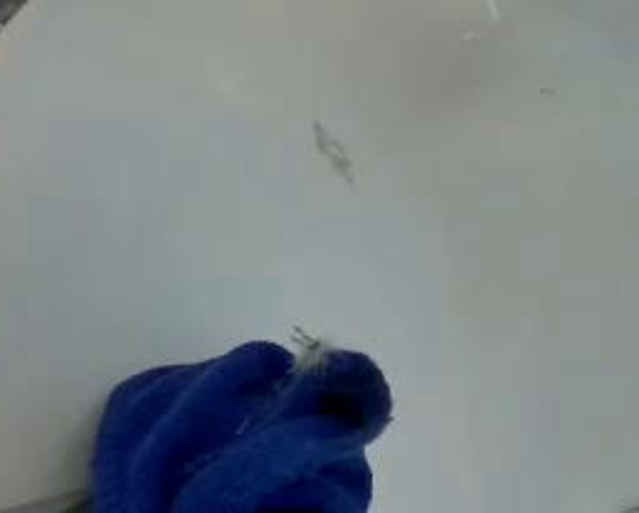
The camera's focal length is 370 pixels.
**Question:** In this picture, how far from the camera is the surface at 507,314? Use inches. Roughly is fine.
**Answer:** 16 inches.

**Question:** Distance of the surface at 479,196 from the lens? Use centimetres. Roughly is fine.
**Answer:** 50 centimetres.

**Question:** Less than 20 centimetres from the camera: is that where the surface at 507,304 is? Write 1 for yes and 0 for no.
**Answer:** 0

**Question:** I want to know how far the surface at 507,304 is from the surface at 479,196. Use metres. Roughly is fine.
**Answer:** 0.15 metres.

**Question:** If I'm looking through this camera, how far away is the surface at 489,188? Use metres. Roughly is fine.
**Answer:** 0.50 metres.

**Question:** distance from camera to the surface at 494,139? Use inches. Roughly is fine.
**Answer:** 21 inches.

